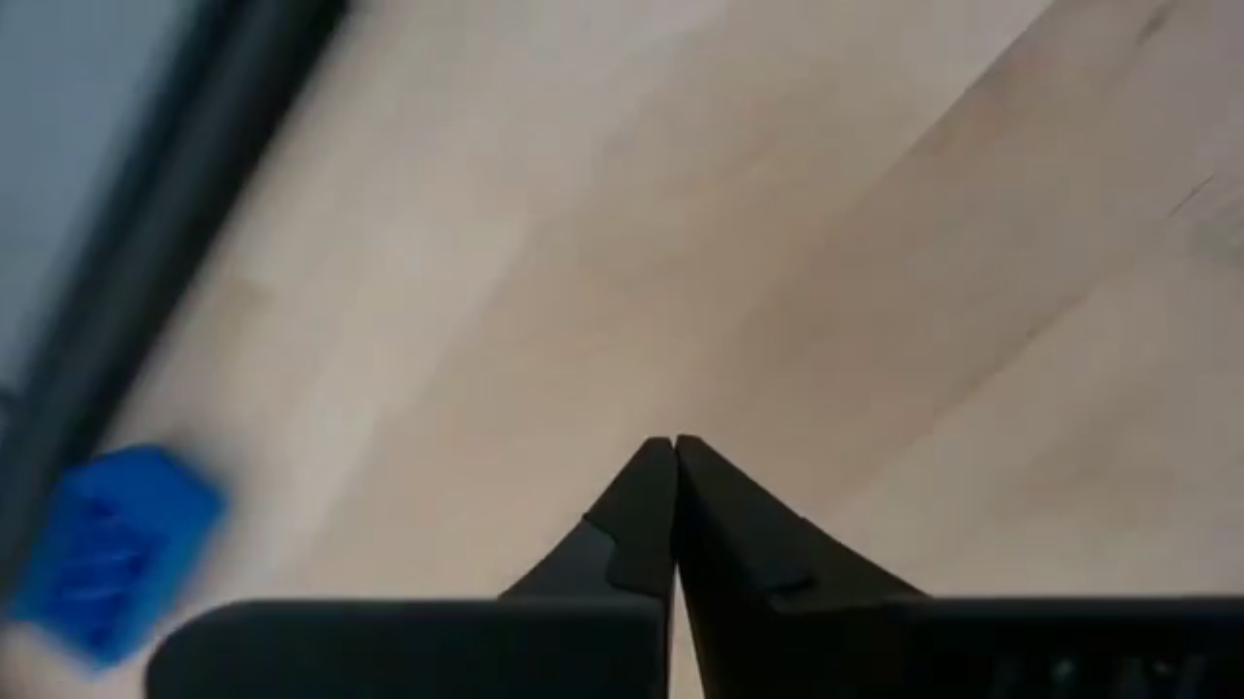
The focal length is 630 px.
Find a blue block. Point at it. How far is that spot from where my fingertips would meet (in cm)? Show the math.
Where the fingertips would meet: at (685, 466), depth ≈ 11.0 cm
Blue block: at (137, 507), depth ≈ 17.4 cm
Ahead = object depth - fingertip depth = 17.4 - 11.0 = 6.4 cm
Right of the fingertips ≈ -14.7 cm
Down from the fingertips ≈ 2.3 cm
Distance = sqrt(ahead^2 + right^2 + down^2) = sqrt(6.4^2 + (-14.7)^2 + 2.3^2) = 16.2 cm
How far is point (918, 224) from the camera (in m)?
0.128
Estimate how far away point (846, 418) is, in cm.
14.1
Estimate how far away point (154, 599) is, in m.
0.184
